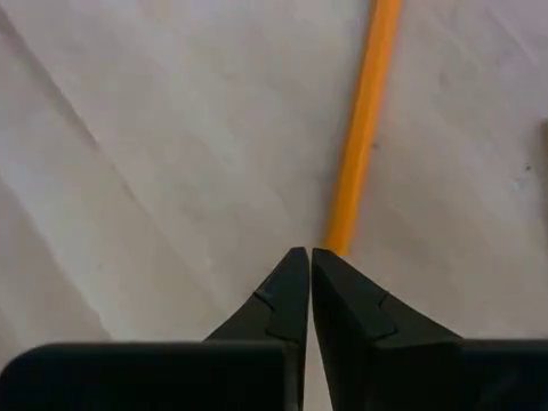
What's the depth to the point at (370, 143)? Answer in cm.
10.6 centimeters.
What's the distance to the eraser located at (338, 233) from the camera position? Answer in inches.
4.3 inches.
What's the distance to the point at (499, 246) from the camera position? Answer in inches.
3.9 inches.
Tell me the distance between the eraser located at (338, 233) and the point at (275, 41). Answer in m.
0.061 meters.
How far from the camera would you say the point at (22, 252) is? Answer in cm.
15.5 centimeters.
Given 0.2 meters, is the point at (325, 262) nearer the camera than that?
Yes.
